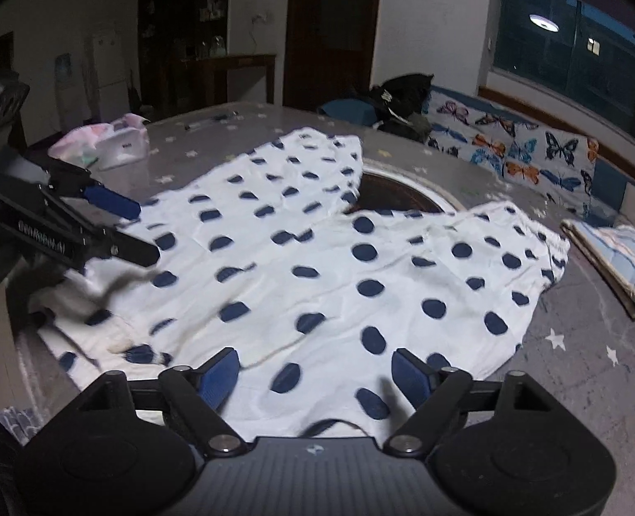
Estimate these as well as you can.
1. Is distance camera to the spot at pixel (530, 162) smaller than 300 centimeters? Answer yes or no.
yes
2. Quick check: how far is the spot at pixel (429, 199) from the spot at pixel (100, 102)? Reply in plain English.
That's roughly 470.5 centimeters.
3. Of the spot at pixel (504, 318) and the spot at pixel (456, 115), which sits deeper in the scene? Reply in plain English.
It's the spot at pixel (456, 115).
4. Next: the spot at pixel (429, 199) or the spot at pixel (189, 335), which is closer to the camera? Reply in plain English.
The spot at pixel (189, 335) sits closer.
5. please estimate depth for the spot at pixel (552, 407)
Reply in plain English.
Depth: 5.9 centimeters.
